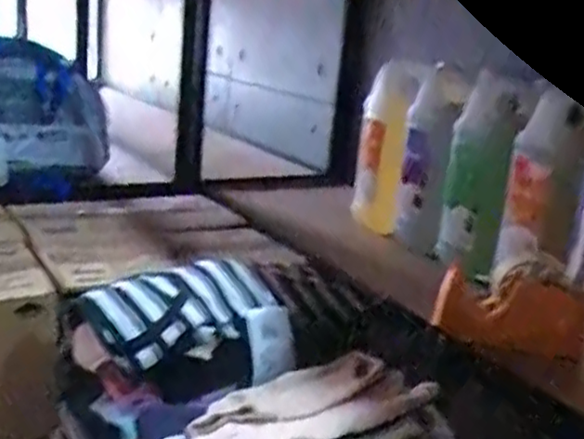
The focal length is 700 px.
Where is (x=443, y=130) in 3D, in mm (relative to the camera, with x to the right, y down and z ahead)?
(255, -150, 1194)

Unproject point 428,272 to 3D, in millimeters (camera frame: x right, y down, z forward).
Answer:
(236, 93, 1226)

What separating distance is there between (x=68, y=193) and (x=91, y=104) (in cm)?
23.3

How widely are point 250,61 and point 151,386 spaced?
181.6 cm

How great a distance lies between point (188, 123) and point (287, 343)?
0.85 m

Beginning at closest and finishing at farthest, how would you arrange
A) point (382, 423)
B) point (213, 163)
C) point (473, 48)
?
point (382, 423) < point (473, 48) < point (213, 163)

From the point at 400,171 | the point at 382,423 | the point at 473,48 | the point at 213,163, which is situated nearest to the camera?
the point at 382,423

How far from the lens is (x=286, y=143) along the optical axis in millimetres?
1844

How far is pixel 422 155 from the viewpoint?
49.83 inches

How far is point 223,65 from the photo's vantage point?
2377mm

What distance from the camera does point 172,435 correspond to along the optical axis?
2.297 ft

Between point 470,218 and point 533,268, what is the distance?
0.22 metres

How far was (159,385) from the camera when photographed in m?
0.76

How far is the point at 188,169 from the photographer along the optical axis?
1.64 meters

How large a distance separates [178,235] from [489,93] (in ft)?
1.91

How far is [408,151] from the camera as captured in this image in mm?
1304

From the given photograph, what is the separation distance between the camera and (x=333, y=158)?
1.78m

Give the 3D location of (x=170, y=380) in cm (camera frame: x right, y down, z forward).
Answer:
(-13.4, 17.7, 76.6)

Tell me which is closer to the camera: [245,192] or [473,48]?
[473,48]

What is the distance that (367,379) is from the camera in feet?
2.36

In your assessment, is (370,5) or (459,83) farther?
(370,5)

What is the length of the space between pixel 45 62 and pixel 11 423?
80.7cm

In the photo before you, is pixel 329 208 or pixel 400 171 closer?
pixel 400 171
